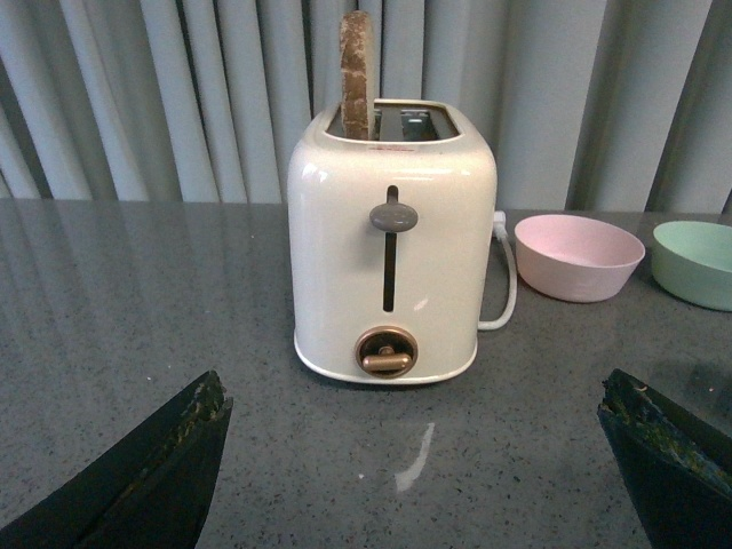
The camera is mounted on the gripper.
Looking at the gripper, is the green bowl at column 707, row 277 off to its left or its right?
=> right
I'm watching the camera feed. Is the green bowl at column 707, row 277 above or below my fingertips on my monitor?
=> above
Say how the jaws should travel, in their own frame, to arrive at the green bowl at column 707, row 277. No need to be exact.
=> 29 centimetres to the right / 13 centimetres down / 27 centimetres forward
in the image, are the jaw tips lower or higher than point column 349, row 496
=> higher
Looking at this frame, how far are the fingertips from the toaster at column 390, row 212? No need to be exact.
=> 13 centimetres
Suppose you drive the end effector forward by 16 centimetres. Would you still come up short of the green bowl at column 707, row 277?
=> yep
